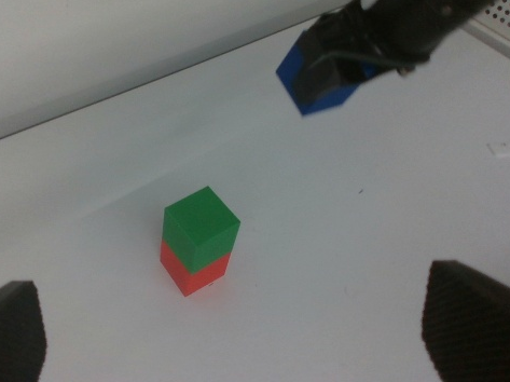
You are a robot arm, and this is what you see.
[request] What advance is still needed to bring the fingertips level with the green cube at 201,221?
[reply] 28.7 centimeters
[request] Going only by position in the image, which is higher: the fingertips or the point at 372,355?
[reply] the fingertips
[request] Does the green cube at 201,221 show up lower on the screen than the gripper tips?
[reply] no
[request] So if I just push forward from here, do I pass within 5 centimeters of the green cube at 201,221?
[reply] no
